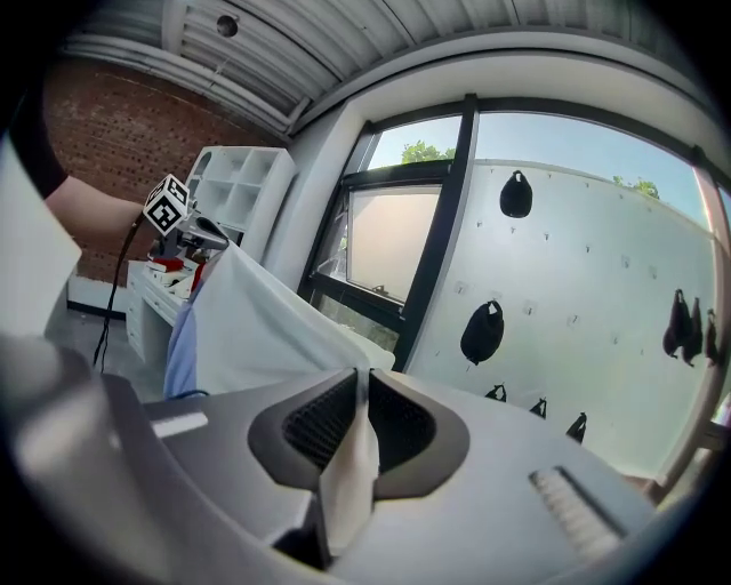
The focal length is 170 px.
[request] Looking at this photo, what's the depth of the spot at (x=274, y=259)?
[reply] I'd estimate 112.8cm.
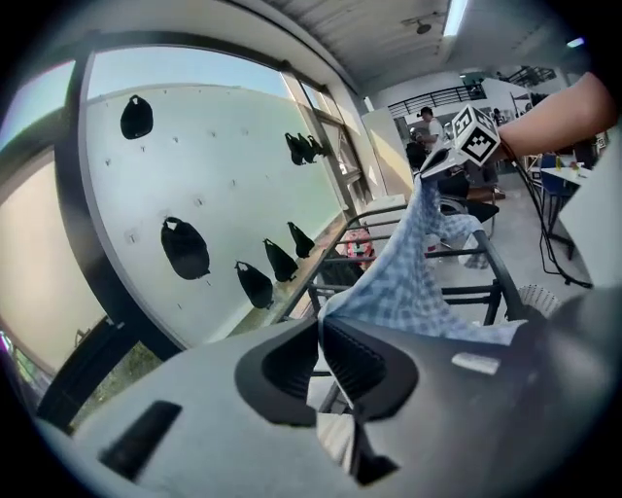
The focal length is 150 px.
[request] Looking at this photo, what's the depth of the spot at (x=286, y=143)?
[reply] I'd estimate 94.2cm.
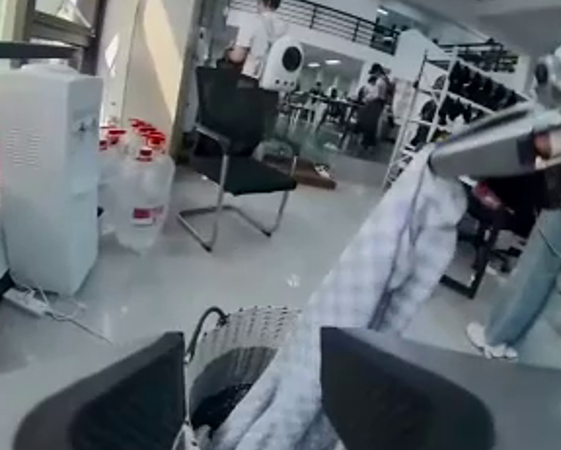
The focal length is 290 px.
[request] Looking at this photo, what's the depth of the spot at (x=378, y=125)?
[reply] I'd estimate 426.7cm.
